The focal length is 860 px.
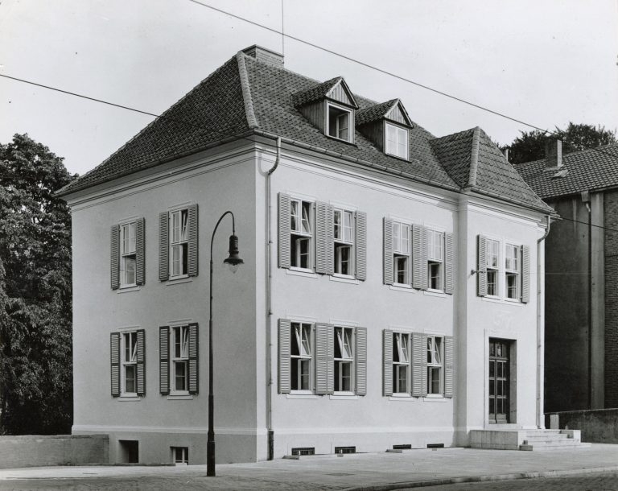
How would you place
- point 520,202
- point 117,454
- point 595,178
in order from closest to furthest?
point 117,454 < point 520,202 < point 595,178

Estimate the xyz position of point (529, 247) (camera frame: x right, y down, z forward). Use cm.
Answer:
(781, 7, 3041)

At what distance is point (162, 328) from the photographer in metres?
24.0

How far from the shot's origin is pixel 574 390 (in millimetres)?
36062

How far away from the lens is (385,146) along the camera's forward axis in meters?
26.6

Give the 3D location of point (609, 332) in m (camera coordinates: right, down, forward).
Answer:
(12.30, 3.57, 35.19)

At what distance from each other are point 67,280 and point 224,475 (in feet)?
74.4

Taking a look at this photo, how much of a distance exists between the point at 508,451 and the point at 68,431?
2124 centimetres

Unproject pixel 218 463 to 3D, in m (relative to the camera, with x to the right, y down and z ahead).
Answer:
(-2.27, 5.47, 21.59)

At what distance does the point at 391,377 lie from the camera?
82.0ft

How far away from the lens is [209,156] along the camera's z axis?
75.9 feet

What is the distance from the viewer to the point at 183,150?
23.8 metres

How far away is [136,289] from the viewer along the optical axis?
25219 millimetres

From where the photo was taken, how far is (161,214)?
24453 millimetres

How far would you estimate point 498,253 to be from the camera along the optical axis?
28891 millimetres

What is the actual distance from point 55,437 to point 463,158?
15818mm

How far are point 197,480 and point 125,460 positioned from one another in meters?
9.66

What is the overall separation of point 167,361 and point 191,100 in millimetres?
8515

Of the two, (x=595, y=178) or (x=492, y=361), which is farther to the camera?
(x=595, y=178)

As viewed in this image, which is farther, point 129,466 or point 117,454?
point 117,454

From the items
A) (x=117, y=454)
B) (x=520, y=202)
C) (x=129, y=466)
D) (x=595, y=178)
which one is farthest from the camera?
(x=595, y=178)

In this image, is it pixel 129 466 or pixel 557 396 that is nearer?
pixel 129 466

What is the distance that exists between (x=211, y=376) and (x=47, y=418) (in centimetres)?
2141
